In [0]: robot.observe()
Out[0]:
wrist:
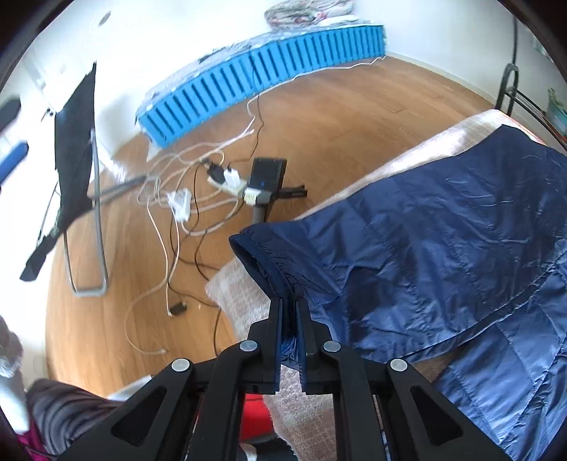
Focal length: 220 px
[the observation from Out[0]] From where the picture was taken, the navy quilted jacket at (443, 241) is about 0.146 m away.
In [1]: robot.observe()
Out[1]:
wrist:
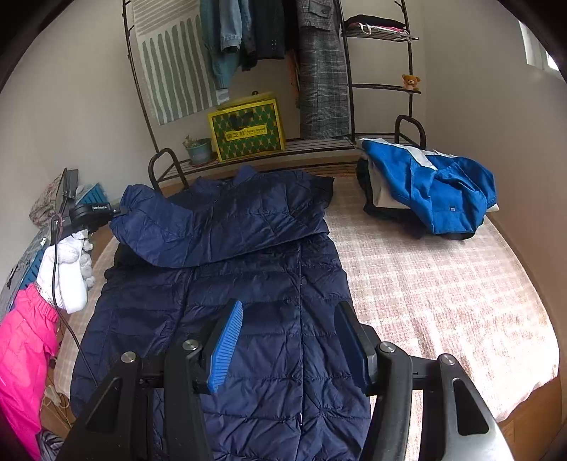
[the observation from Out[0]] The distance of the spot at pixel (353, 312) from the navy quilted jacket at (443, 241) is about 0.096 m.
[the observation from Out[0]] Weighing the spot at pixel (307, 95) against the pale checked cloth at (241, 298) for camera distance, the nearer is the pale checked cloth at (241, 298).
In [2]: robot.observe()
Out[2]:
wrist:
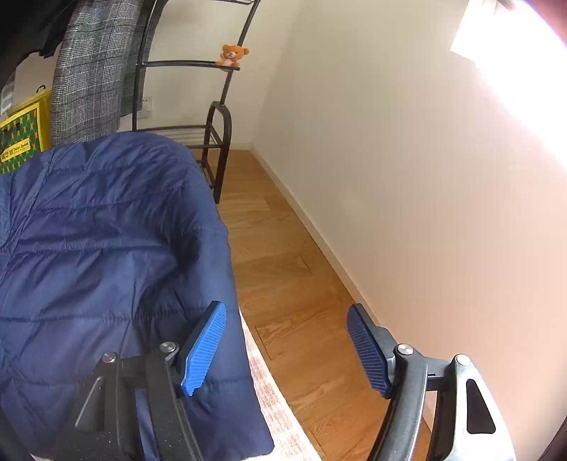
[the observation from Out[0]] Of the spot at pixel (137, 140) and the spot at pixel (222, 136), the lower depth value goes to the spot at pixel (222, 136).
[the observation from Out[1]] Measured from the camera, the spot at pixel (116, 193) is 1.608 m away.
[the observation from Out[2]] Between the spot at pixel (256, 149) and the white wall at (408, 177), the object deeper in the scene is the spot at pixel (256, 149).
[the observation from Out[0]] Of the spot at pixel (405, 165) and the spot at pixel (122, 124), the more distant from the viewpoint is the spot at pixel (122, 124).
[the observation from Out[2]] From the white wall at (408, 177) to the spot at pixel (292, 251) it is 0.514 m.
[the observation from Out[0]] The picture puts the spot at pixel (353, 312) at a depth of 0.145 m.
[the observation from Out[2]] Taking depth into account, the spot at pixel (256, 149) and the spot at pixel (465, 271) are 1.218 m apart.
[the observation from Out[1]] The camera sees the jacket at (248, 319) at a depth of 0.276 m.
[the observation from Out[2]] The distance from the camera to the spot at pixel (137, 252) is 0.143 m.
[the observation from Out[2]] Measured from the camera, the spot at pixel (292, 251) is 0.873 m away.
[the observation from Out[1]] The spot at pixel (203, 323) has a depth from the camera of 0.284 m.
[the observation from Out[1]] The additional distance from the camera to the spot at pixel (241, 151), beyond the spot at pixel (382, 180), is 0.618 m.
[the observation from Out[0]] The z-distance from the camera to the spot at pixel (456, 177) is 0.174 m.
